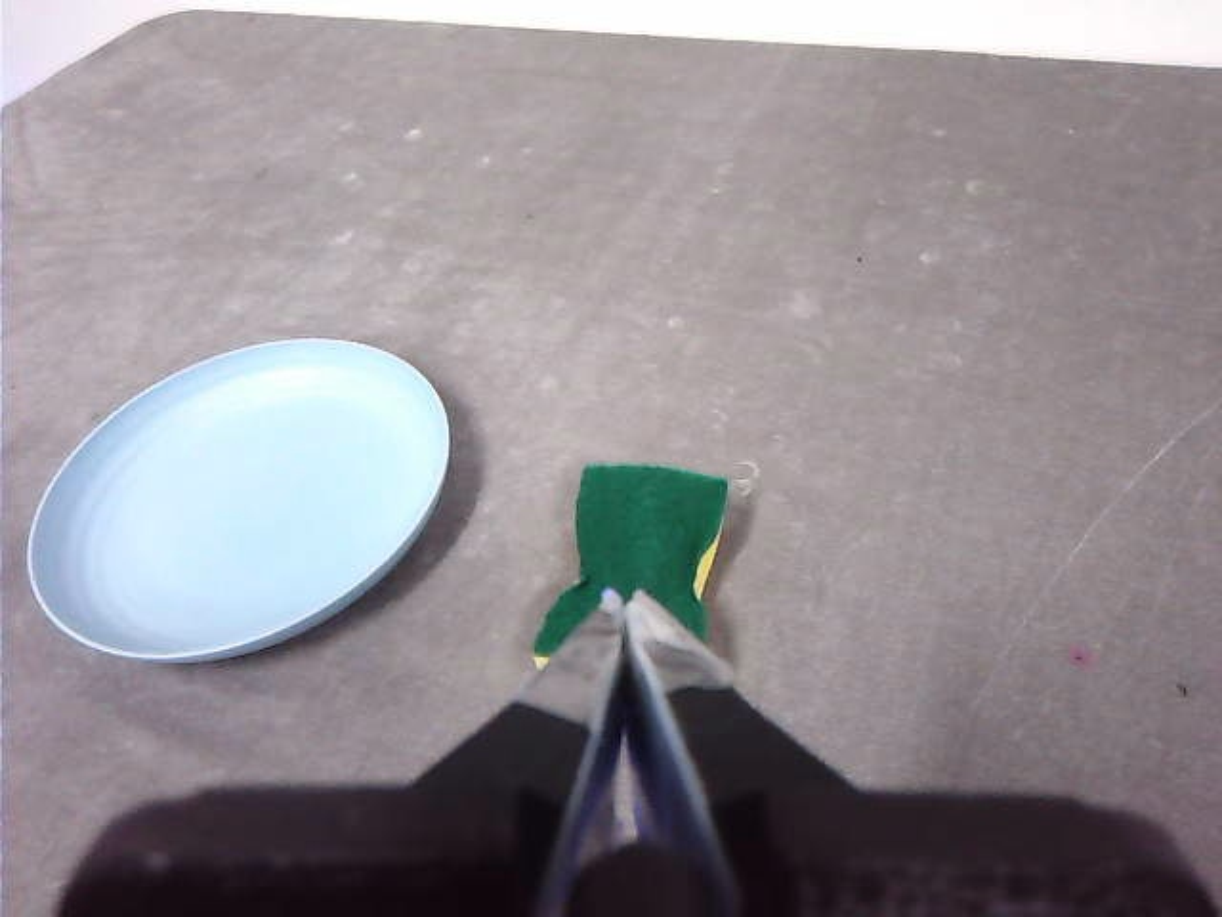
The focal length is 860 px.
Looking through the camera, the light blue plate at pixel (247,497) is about 438 millimetres away.
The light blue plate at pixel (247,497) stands 21 millimetres high.
